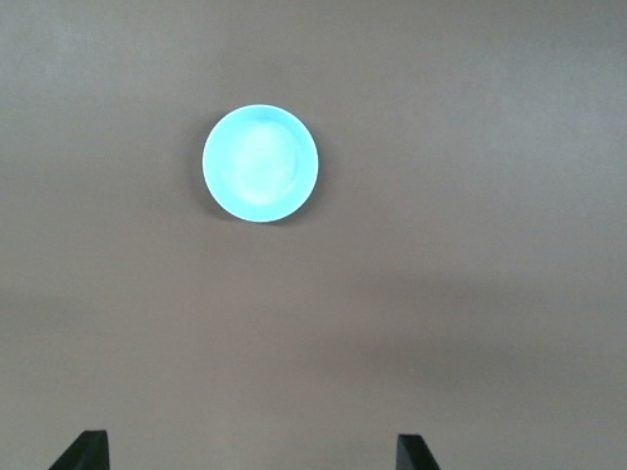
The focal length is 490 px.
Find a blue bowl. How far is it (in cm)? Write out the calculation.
Pixel: (259, 157)
Edge pixels: (260, 104), (260, 222)
Span in the image = 222 − 104 = 118 px
Actual span ≈ 12.3 cm
Distance from the camera = focal length × actual span / span in the image = 490 × 12.3 / 118 = 51.1 cm
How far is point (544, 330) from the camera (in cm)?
61.6
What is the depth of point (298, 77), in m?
0.53
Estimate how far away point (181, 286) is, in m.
0.58
